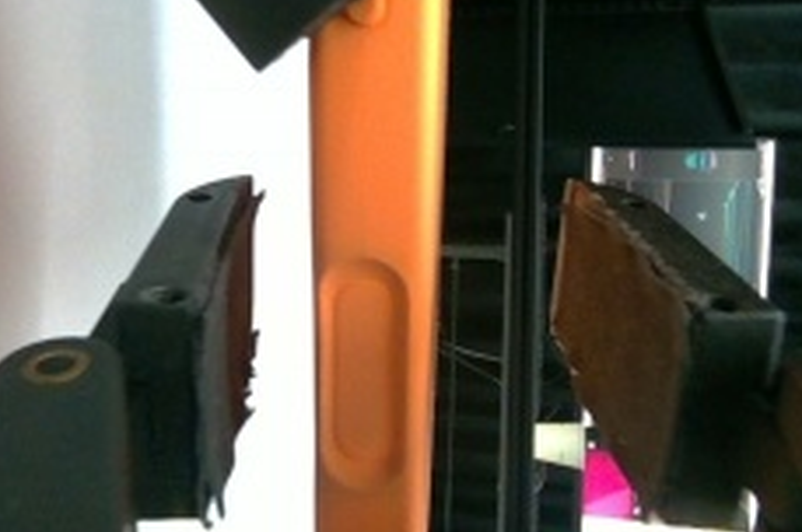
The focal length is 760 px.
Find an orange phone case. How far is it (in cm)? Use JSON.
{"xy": [379, 47], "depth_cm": 6.8}
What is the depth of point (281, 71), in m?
0.289
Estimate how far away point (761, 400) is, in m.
0.070
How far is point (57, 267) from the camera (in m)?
0.160
